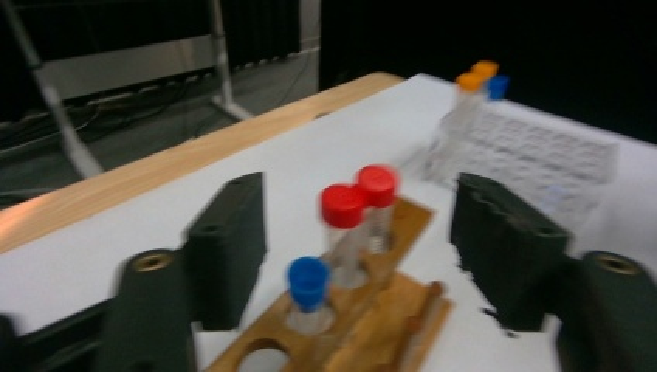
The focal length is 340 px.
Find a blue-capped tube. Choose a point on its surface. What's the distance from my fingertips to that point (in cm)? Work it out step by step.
Where the fingertips would meet: at (357, 208), depth ≈ 11.4 cm
Blue-capped tube: at (309, 282), depth ≈ 12.4 cm
Forward = object depth - fingertip depth = 12.4 - 11.4 = 1.0 cm
Right of the fingertips ≈ -1.7 cm
Down from the fingertips ≈ 2.8 cm
Distance = √(forward² + right² + down²) = √(1.0² + (-1.7)² + 2.8²) = 3.4 cm
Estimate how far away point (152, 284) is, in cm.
6.4
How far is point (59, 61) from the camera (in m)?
1.285
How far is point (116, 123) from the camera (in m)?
1.703
